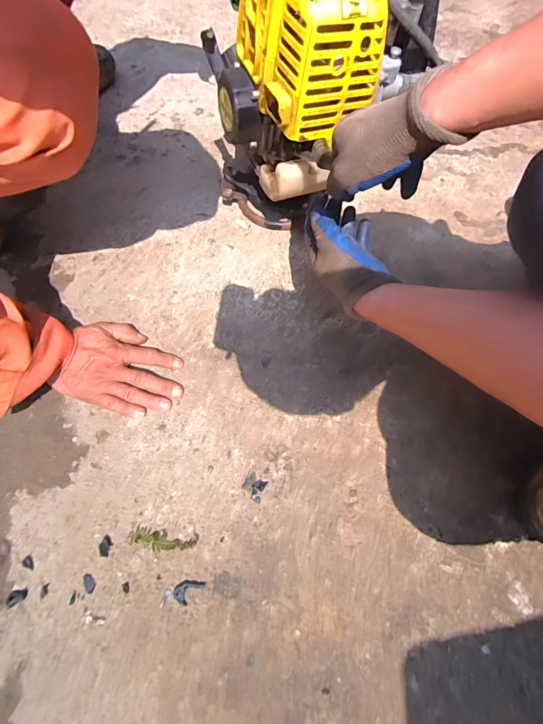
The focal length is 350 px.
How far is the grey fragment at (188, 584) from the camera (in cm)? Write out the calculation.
Opposite edges: (204, 581), (180, 605)
Real span ≈ 3.8 cm
Span in pixels = √((204 - 180)² + (605 - 581)²) = 34 px
Depth = focal length · real span / span in pixels = 350 · 3.8 / 34 = 39.1 cm
